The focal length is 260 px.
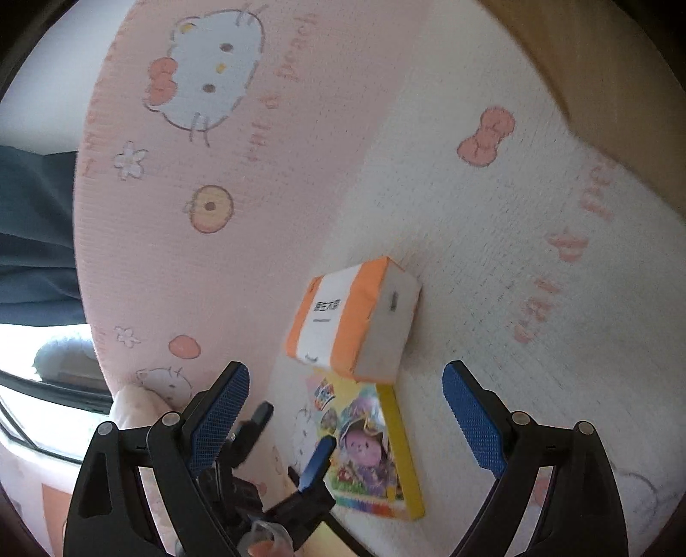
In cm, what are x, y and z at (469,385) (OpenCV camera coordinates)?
(4.6, 3.6, 8.6)

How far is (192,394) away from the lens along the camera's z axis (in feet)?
1.65

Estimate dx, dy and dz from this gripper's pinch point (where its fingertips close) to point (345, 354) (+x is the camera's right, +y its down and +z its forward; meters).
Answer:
(0.000, 0.007, 0.043)

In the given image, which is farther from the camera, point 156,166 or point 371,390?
point 156,166

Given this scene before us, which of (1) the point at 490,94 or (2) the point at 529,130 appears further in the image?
(1) the point at 490,94

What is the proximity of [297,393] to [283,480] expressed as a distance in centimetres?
18.5

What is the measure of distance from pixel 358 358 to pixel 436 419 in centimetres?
8.3

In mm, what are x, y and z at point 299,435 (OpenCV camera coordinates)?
(-70, 229, 366)

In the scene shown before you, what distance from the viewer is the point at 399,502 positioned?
17.0 centimetres

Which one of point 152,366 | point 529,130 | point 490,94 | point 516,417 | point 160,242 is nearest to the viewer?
point 516,417

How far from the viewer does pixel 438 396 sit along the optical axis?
0.18 meters

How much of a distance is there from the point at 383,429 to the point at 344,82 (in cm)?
36.6

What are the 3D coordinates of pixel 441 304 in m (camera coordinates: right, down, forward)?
(0.072, 0.011, 0.188)

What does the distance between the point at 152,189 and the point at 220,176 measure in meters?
0.10

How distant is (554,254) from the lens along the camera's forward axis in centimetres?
11.6

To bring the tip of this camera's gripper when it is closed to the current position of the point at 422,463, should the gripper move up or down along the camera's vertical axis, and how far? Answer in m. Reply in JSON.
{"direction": "down", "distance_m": 0.106}

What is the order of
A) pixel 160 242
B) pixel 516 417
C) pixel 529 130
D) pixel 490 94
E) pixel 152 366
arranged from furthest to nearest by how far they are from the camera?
pixel 152 366
pixel 160 242
pixel 490 94
pixel 529 130
pixel 516 417

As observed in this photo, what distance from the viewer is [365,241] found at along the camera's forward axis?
0.27 m

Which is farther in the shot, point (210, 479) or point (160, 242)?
point (160, 242)

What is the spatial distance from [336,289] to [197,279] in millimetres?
261

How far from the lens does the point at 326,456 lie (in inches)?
8.25

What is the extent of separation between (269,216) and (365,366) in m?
0.24

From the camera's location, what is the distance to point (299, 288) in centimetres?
38.6

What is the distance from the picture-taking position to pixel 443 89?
18.2cm

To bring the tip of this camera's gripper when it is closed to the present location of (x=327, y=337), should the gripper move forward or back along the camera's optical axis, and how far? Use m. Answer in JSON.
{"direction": "forward", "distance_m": 0.065}

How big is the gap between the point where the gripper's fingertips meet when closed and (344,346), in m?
0.05

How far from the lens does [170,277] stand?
34.7 centimetres
